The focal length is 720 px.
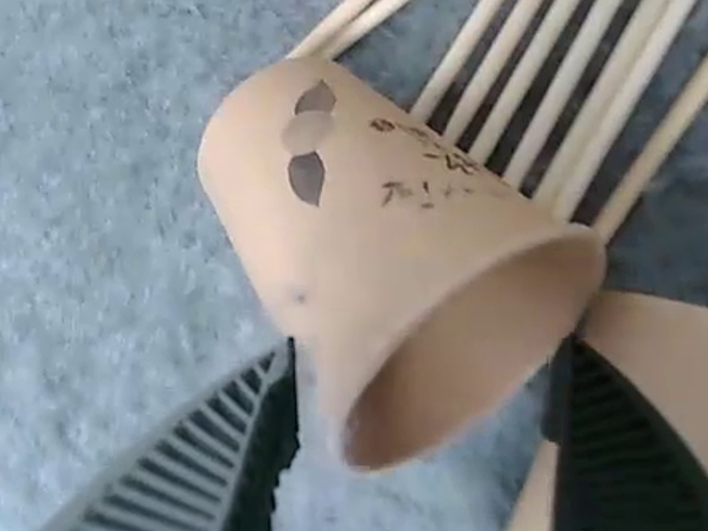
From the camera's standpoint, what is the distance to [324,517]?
0.707 feet

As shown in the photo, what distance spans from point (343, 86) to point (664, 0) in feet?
0.257

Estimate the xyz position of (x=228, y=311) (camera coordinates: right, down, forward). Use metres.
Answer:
(-0.040, 0.015, 0.231)

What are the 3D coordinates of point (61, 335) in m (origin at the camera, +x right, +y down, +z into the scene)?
(-0.105, 0.025, 0.262)

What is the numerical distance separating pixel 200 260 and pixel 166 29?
76 millimetres

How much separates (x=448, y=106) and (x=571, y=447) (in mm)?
117

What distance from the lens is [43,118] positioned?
258mm

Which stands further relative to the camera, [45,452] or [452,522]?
[45,452]

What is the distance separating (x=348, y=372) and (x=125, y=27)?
0.170 metres

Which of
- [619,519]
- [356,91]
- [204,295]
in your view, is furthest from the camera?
[204,295]

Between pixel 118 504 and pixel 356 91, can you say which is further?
pixel 356 91

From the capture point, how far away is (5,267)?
27.1 centimetres

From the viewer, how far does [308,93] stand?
0.566 feet

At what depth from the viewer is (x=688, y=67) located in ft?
0.550

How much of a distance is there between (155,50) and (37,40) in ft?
0.169

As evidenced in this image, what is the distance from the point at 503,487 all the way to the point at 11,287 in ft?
0.623

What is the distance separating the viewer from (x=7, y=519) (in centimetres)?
27.2

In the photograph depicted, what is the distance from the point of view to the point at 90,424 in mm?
257

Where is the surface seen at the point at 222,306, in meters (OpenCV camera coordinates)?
(-0.042, 0.013, 0.232)

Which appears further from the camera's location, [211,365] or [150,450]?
[211,365]

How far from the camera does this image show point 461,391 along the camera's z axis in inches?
6.71

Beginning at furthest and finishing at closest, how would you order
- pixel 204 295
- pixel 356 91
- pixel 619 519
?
pixel 204 295 > pixel 356 91 > pixel 619 519

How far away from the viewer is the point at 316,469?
0.217 meters
